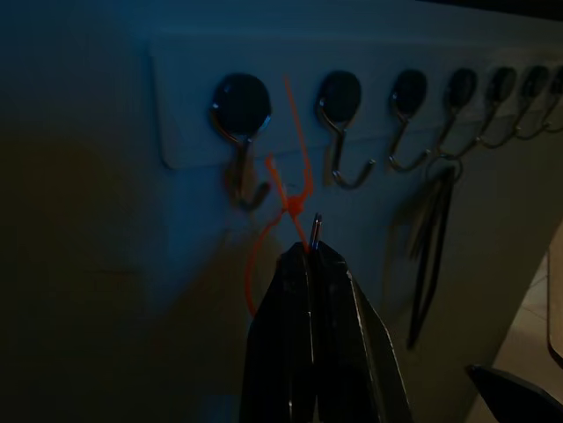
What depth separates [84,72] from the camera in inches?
3.34

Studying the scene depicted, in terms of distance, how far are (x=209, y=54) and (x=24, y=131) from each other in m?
0.05

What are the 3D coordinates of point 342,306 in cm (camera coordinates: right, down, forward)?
(1.4, 2.0, 7.6)

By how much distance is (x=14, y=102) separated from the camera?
81mm

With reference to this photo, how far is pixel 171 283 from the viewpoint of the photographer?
0.403 ft

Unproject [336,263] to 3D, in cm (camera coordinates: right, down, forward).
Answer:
(1.5, 1.3, 8.9)

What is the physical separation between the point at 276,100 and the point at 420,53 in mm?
69

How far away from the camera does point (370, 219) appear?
0.17 metres

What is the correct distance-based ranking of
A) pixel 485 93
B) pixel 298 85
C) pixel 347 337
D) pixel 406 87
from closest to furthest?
pixel 347 337, pixel 298 85, pixel 406 87, pixel 485 93

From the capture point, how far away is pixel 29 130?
84 mm

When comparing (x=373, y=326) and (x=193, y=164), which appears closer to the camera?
(x=373, y=326)

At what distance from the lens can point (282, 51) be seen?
0.11 meters

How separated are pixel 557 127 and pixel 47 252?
30.7 cm

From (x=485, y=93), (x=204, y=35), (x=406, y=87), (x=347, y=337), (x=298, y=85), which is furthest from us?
(x=485, y=93)

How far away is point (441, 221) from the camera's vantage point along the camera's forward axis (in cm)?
21.2

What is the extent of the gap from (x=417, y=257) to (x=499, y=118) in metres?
0.09

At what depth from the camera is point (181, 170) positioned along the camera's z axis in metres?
0.11

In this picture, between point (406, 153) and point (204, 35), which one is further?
point (406, 153)

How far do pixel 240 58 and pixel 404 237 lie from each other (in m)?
0.14

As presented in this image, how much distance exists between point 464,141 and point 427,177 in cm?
2.9

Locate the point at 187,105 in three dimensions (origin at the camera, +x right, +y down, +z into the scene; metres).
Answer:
(-0.026, -0.030, 0.100)

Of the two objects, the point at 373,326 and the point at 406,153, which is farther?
the point at 406,153

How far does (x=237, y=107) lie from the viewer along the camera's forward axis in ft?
0.34
